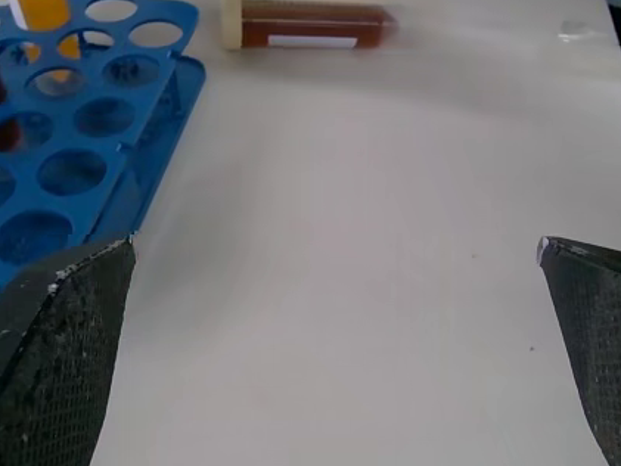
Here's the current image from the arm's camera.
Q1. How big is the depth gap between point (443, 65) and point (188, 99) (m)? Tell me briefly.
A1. That's about 0.05 m.

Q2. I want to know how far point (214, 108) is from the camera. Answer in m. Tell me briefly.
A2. The camera is 0.33 m from point (214, 108).

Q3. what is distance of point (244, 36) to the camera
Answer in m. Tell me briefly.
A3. Roughly 0.36 m from the viewpoint.

